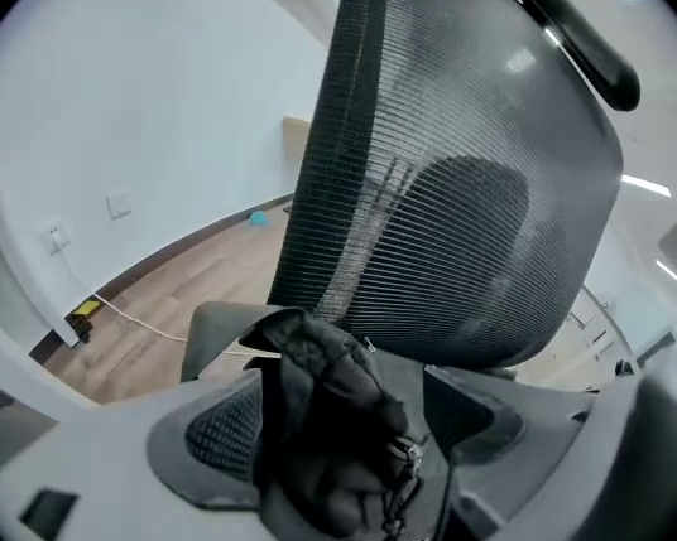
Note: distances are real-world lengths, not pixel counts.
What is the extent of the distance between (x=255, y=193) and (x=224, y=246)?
1.435ft

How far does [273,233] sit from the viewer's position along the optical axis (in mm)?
1140

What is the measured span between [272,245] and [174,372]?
777 millimetres

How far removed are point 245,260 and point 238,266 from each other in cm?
6.0

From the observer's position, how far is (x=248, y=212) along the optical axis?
1.142 m

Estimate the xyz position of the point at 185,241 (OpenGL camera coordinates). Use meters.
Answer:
(-0.743, 0.147, -0.781)

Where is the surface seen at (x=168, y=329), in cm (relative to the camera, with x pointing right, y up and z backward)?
(-59.4, -20.1, -52.0)

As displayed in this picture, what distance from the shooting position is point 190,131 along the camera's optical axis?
0.549 meters

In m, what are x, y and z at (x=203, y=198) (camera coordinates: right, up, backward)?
(-0.654, 0.355, -0.793)

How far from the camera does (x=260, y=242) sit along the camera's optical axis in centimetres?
103.2

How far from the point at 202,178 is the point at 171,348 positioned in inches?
28.76

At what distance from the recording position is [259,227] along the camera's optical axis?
3.750 feet

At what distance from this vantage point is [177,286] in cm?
65.3

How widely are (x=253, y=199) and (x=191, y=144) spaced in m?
0.563

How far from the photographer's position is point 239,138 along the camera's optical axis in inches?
31.54

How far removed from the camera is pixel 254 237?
1052mm

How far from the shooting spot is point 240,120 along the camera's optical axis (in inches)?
29.20
